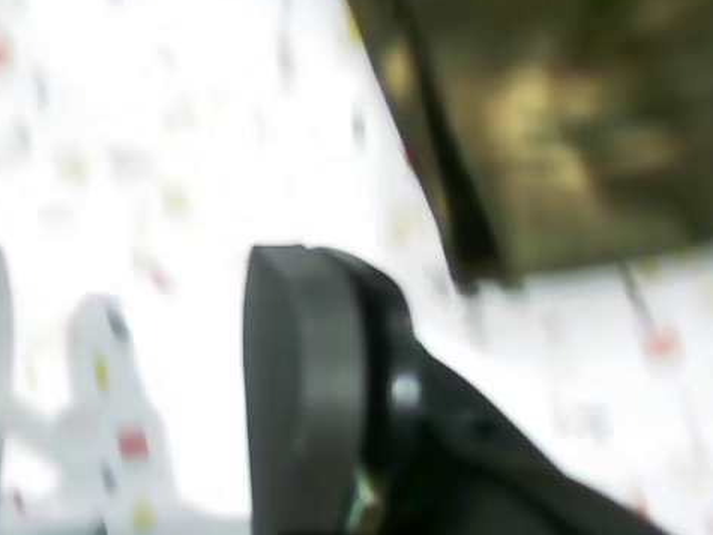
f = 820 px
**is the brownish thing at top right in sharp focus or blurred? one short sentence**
It's blurred.

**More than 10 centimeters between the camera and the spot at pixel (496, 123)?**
Yes

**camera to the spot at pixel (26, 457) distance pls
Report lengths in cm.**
24.0

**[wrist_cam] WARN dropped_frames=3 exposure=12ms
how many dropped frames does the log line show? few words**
3 dropped frames

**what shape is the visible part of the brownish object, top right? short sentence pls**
It looks boxy, with straight edges meeting at a corner.

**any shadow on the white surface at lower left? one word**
Yes

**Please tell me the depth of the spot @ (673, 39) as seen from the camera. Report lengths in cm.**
30.2

